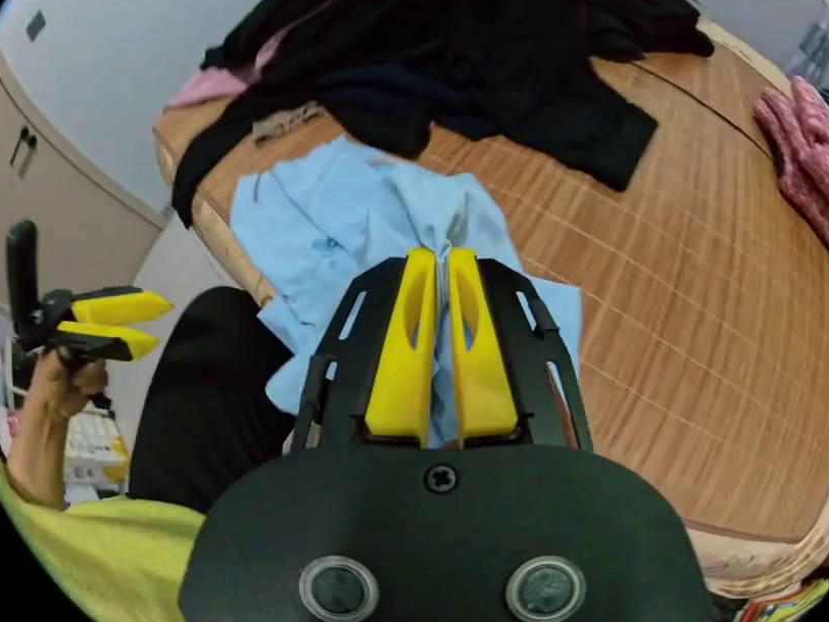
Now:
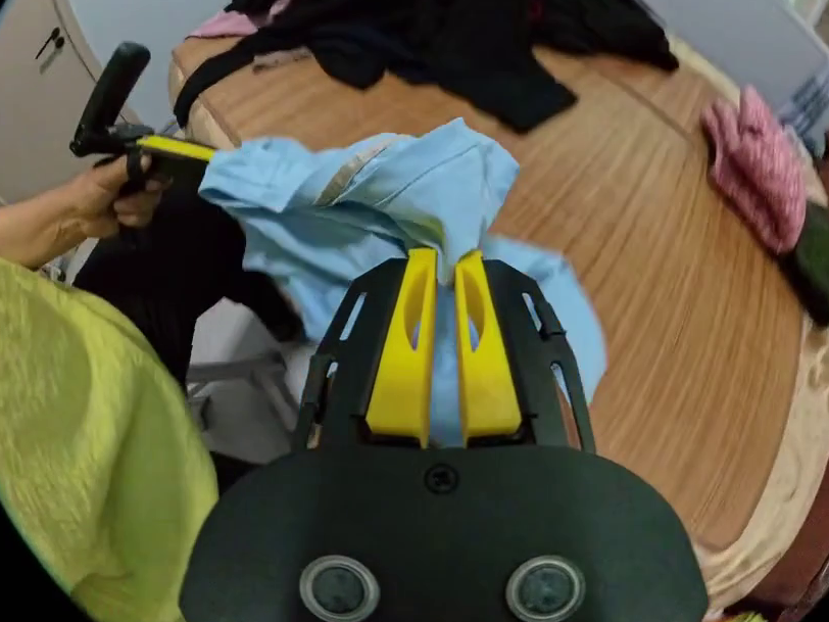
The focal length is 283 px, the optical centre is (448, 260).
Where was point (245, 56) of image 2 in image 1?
[240, 126]
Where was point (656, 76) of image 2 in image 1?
[700, 66]
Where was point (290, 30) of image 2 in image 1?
[288, 82]
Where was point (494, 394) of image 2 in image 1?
moved
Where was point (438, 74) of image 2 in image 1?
[500, 120]
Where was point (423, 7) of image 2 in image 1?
[461, 32]
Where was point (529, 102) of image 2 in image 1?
[612, 140]
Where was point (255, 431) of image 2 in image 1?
hidden
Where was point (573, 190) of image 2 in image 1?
[686, 254]
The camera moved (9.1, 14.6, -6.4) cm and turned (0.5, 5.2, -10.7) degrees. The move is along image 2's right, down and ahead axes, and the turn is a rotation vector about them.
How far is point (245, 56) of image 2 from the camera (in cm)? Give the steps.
Same point in image 1: (240, 126)
Lens distortion: too large to triangulate
Estimated depth ≈ 46.4 cm
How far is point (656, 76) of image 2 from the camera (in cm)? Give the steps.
Same point in image 1: (700, 66)
Lens distortion: too large to triangulate
Estimated depth ≈ 56.1 cm
